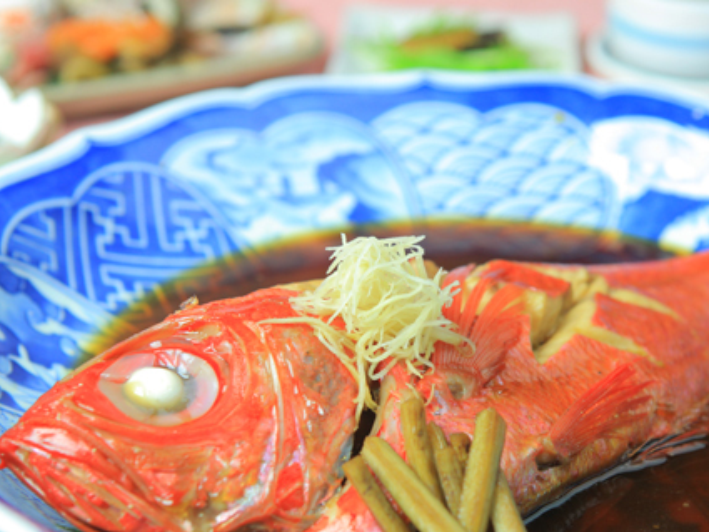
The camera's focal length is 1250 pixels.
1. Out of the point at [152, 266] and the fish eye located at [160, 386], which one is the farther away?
The point at [152, 266], by depth.
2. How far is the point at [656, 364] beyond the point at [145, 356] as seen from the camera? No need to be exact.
Roughly 7 centimetres.
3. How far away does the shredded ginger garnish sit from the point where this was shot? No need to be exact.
Somewhere near 38 centimetres.
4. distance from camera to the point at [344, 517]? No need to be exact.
I'd estimate 36 centimetres.
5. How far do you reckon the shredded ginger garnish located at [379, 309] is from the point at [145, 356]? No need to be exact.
My estimate is 7 centimetres.
